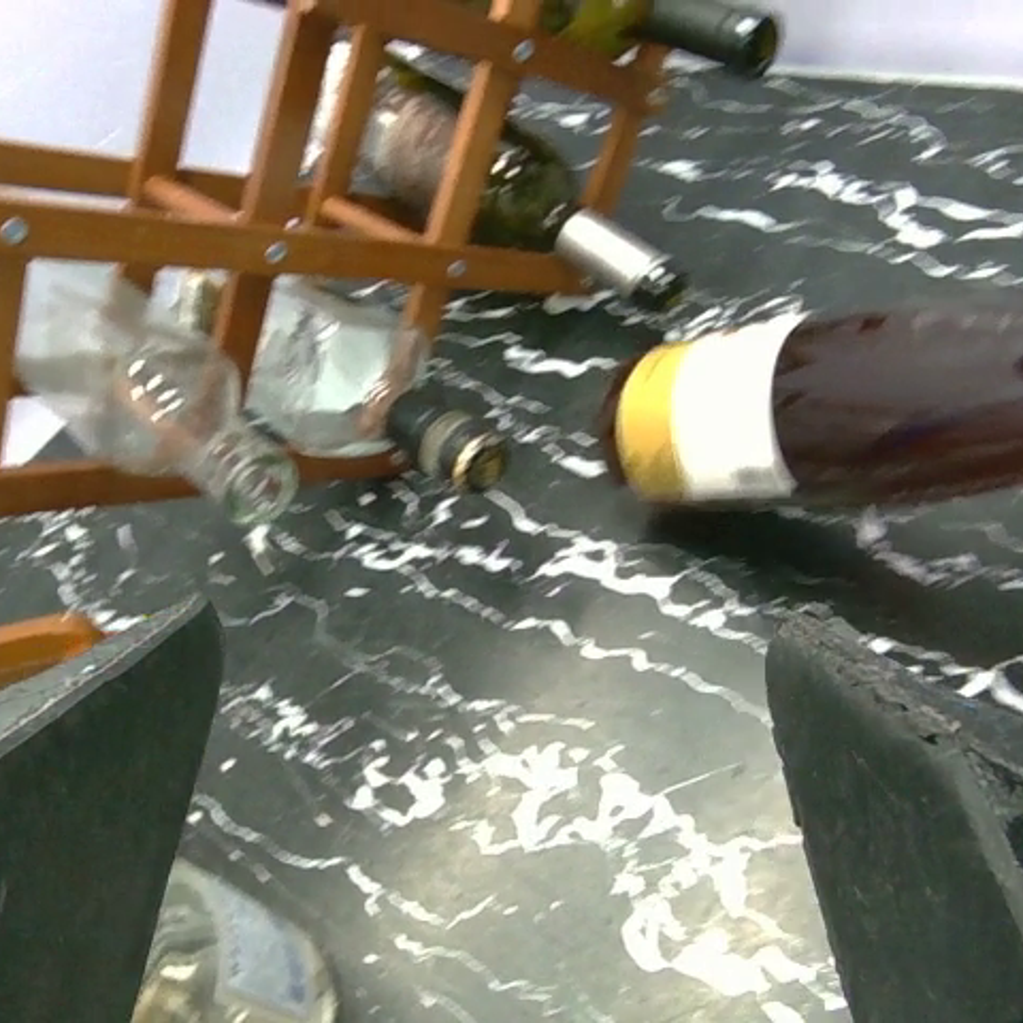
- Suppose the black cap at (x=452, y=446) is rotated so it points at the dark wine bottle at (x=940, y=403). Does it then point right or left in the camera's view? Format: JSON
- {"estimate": "right"}
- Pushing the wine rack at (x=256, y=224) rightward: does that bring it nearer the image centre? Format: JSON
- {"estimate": "yes"}
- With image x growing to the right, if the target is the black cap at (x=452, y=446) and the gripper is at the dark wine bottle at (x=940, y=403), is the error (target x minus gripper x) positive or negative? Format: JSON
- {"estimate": "negative"}
